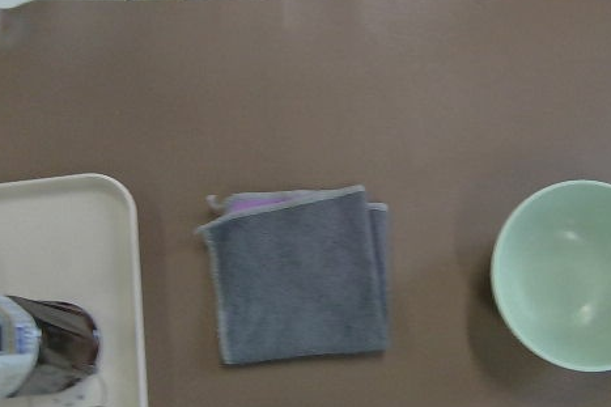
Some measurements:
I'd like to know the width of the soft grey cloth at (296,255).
~5.2 in
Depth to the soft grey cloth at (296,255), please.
~18.3 in
